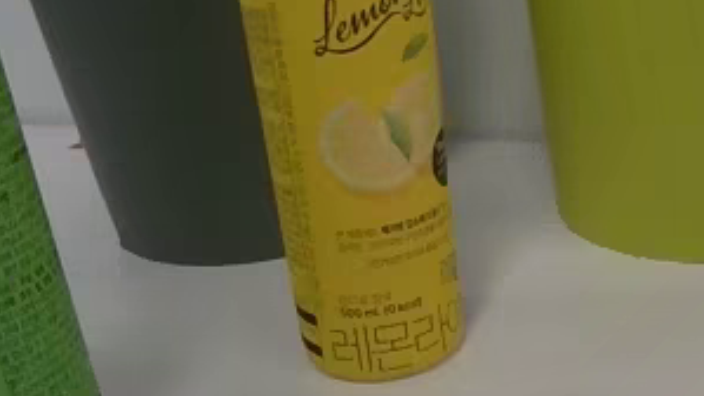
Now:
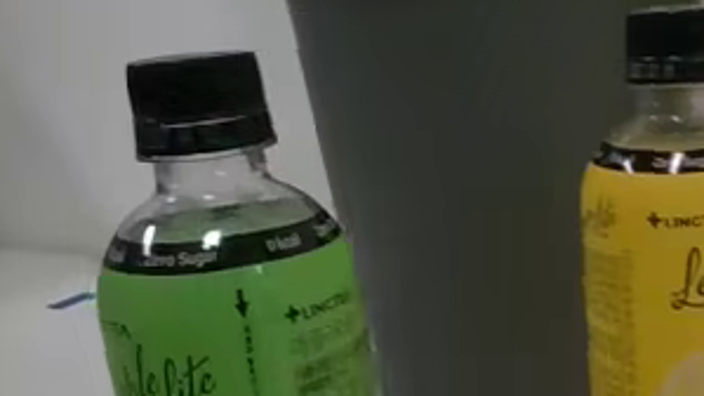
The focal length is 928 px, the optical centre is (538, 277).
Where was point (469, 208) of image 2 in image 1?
[162, 0]
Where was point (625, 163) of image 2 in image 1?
out of view
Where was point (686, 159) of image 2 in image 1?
out of view
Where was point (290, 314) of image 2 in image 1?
out of view
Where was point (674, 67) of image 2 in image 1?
out of view
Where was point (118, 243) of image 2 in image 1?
out of view
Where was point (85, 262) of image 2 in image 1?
out of view
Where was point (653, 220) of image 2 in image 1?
out of view
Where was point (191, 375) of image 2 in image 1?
out of view
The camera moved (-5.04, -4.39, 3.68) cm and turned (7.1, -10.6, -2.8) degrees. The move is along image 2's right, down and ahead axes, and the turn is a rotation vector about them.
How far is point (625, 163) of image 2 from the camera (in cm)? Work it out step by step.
In image 1: out of view, so can't triangulate
Depth by eye: about 26.8 cm
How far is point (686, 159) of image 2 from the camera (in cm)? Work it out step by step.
In image 1: out of view, so can't triangulate
Depth by eye: about 26.2 cm
